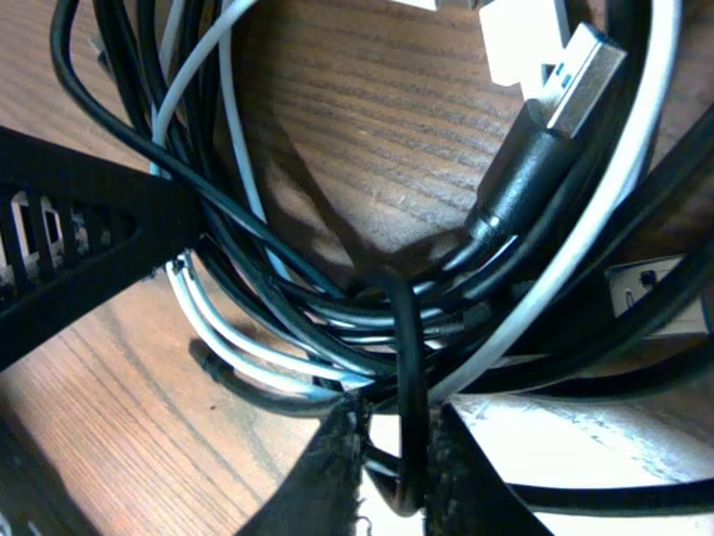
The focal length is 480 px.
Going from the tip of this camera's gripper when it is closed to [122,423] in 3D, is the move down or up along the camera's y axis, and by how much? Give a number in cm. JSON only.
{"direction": "down", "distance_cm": 3.8}

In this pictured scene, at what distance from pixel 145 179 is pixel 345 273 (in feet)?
0.170

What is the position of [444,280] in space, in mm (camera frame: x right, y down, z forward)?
(17, 2, 95)

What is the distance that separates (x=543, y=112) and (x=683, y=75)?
2.2 centimetres

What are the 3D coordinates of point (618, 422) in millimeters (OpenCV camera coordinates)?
(51, 30, 91)

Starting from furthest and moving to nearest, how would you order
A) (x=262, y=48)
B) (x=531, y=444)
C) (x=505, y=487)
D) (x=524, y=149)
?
(x=262, y=48), (x=531, y=444), (x=524, y=149), (x=505, y=487)

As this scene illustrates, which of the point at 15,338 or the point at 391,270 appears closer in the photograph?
the point at 15,338

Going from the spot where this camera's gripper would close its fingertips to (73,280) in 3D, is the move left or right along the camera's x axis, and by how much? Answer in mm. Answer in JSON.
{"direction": "left", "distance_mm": 61}

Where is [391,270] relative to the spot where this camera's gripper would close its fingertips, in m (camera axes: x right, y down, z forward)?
(0.004, -0.034, 0.022)

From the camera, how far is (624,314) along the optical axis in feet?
0.269

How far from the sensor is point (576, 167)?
81mm

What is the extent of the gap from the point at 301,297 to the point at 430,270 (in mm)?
33

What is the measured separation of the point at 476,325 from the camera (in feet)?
0.300

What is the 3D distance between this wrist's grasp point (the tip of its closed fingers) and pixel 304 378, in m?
0.047

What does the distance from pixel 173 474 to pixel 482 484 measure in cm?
18.7

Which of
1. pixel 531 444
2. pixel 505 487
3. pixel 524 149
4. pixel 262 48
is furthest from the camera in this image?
pixel 262 48

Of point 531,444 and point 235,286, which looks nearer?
point 531,444

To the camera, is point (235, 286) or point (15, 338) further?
point (235, 286)

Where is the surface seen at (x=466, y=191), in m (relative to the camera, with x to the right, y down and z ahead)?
(0.023, -0.016, 0.101)

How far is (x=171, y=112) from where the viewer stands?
12.5 centimetres

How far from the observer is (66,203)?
0.097 metres

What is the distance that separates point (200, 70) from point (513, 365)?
10.6 cm

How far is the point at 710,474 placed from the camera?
83mm

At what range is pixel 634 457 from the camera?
9.1cm

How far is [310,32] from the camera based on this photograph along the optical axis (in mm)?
118

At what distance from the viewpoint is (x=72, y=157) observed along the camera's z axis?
96mm

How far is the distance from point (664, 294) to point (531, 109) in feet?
0.126
